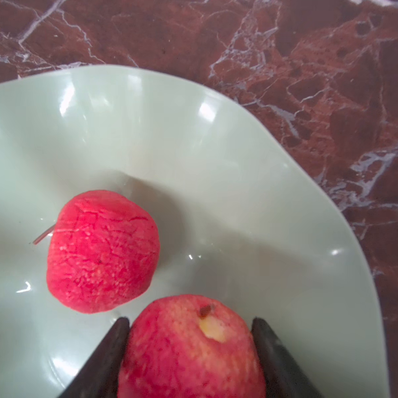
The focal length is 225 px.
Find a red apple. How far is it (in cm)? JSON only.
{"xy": [189, 355], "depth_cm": 7.1}
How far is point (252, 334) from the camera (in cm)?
8.6
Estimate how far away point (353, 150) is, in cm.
15.0
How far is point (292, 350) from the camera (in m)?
0.090
